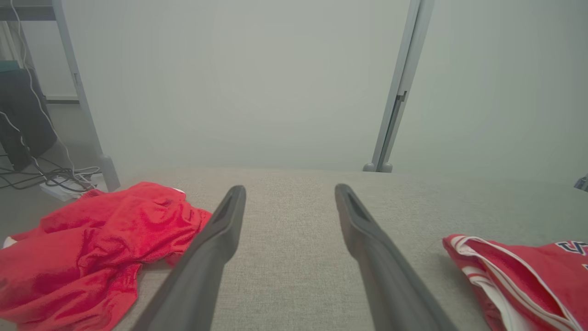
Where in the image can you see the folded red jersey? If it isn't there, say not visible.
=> x=518, y=281
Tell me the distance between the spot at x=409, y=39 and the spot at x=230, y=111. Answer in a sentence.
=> The straight-line distance between the spot at x=409, y=39 and the spot at x=230, y=111 is 59.3 centimetres.
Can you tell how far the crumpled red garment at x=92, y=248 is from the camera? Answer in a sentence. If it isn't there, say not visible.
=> The range from the camera to the crumpled red garment at x=92, y=248 is 21.1 centimetres.
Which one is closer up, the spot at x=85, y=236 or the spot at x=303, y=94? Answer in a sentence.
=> Between the spot at x=85, y=236 and the spot at x=303, y=94, the lens is nearest to the spot at x=85, y=236.
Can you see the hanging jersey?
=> no
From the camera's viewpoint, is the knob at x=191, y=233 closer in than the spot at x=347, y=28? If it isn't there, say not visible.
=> not visible
